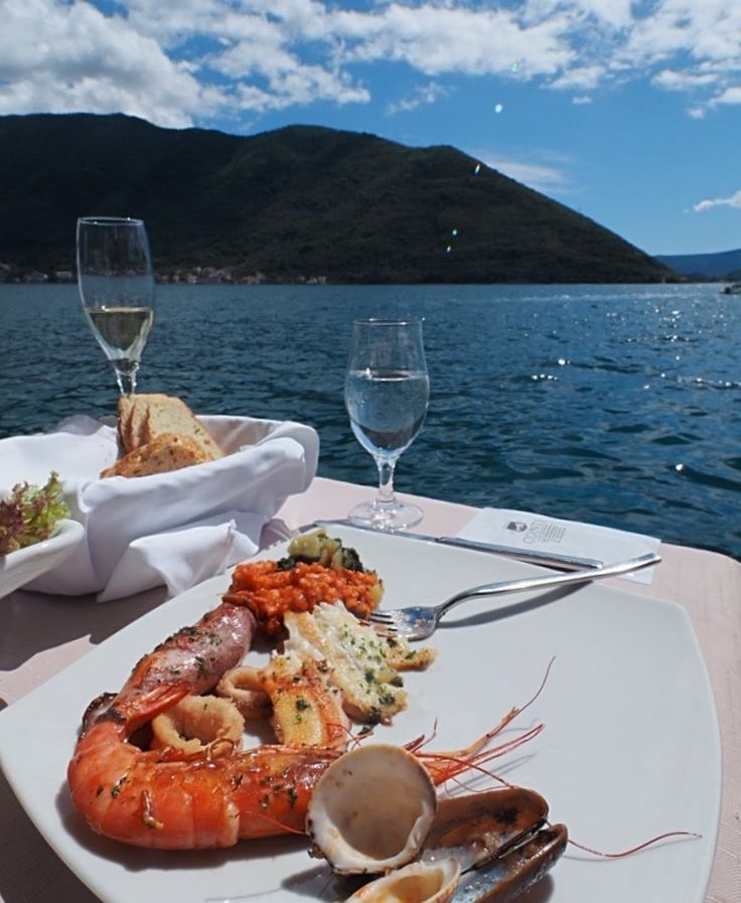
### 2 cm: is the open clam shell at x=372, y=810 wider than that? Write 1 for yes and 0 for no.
1

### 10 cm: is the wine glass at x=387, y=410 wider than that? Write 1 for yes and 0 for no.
0

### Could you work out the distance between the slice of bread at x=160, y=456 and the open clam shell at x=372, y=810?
About 34.9 cm.

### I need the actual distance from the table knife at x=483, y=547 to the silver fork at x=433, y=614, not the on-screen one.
About 11.1 cm.

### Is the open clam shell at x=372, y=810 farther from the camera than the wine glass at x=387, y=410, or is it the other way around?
The wine glass.

